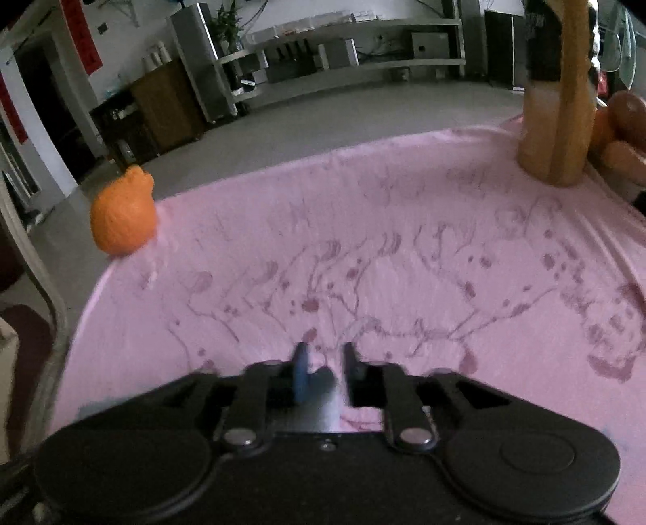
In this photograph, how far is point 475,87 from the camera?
4.950 ft

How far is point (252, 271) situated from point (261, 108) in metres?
2.044

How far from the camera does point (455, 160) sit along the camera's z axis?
1.011 ft

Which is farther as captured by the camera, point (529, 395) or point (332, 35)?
point (332, 35)

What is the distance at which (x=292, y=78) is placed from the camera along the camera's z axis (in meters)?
1.662

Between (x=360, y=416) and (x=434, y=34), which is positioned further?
(x=434, y=34)

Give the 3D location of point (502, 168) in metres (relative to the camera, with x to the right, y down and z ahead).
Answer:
(0.196, -0.127, 0.285)

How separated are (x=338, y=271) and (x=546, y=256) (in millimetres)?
176

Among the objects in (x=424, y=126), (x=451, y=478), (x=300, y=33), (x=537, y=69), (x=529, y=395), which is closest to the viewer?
(x=451, y=478)

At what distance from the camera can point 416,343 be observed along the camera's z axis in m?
0.186

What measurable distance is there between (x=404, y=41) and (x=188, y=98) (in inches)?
59.80

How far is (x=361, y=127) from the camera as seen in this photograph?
4.362ft

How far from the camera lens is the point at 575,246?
0.200 metres

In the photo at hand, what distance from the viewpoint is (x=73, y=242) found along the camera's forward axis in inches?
56.89

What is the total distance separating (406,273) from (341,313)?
0.193 ft

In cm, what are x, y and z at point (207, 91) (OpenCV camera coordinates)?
(-83.2, -128.0, 163.4)

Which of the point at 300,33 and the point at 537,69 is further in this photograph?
the point at 300,33

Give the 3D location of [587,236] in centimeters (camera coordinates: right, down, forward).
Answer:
(24.0, -4.1, 20.3)

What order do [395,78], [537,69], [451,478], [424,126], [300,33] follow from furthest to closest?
[395,78], [300,33], [424,126], [537,69], [451,478]

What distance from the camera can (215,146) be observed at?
1.598 meters

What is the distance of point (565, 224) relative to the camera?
217 mm

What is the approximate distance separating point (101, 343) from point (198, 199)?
22.1 cm

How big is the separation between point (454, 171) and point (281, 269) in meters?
0.212
